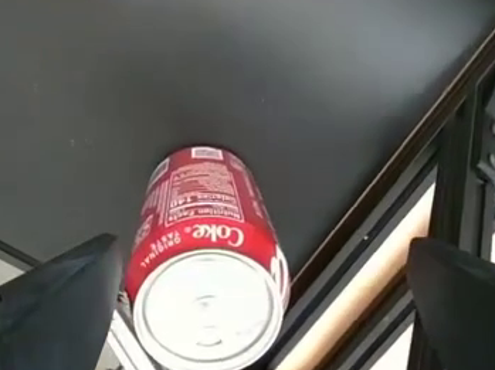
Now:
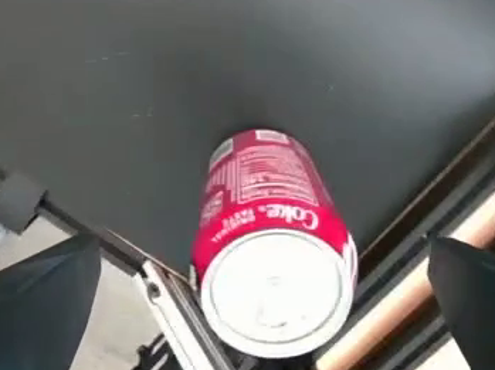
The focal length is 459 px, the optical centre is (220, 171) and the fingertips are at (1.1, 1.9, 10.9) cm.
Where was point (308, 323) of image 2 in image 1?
[243, 339]
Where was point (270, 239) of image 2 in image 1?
[198, 260]
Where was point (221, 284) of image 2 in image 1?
[153, 307]
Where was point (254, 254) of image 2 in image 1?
[183, 275]
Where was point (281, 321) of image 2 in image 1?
[216, 339]
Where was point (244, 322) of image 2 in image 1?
[180, 343]
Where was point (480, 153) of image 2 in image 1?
[410, 154]
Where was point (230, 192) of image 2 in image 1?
[159, 214]
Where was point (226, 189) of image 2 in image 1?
[156, 211]
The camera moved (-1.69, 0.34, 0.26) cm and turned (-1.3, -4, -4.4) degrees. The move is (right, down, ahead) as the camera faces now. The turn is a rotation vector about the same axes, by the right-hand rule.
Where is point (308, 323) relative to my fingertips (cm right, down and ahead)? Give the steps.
Same point in image 1: (243, 339)
Lens distortion: small
Without the rotation = (243, 339) rotated by (1.3, 4, 4.4) degrees = (262, 331)
Shift in x = 262 - 308 = -46 px
Pixels from centre = 262 - 220 = 42 px
Depth = (focal length * move right - pixels from centre * move ahead) / shift = (459 * (-1.69) - 42 * 0.26) / (-46) = (-775.71 - 10.92) / (-46) = -786.63 / (-46) = 17.1 cm
Right of the camera = (x - centre x) * depth / focal length = (308 - 220) * 17.1 / 459 = 3.3 cm
Down from the camera = (y - centre y) * depth / focal length = (323 - 171) * 17.1 / 459 = 5.7 cm
Offset = (right, down, depth) - fingertips = (3.3, 5.7, 17.1) - (1.1, 1.9, 10.9) = (2.2, 3.8, 6.2) cm
Between the fingers? no
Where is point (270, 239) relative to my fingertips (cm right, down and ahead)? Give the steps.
Same point in image 1: (198, 260)
Lens distortion: small
Without the rotation = (198, 260) rotated by (1.3, 4, 4.4) degrees = (224, 248)
Shift in x = 224 - 270 = -46 px
Pixels from centre = 224 - 220 = 4 px
Depth = (focal length * move right - pixels from centre * move ahead) / shift = (459 * (-1.69) - 4 * 0.26) / (-46) = (-775.71 - 1.04) / (-46) = -776.75 / (-46) = 16.9 cm
Right of the camera = (x - centre x) * depth / focal length = (270 - 220) * 16.9 / 459 = 1.8 cm
Down from the camera = (y - centre y) * depth / focal length = (239 - 171) * 16.9 / 459 = 2.5 cm
Offset = (right, down, depth) - fingertips = (1.8, 2.5, 16.9) - (1.1, 1.9, 10.9) = (0.7, 0.6, 6.0) cm
Between the fingers? no
